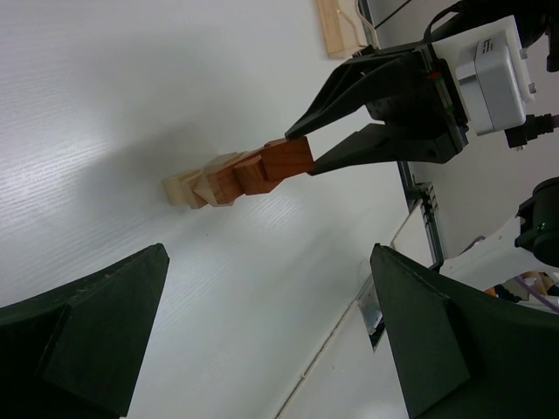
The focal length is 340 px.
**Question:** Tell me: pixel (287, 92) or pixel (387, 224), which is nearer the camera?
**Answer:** Closer: pixel (287, 92)

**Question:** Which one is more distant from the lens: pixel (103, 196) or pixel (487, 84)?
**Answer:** Pixel (103, 196) lies farther out.

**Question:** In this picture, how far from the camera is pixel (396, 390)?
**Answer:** Around 74.3 cm.

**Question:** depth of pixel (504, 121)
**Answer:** About 18.0 cm.

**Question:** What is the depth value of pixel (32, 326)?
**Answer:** Roughly 7.2 cm from the viewpoint.

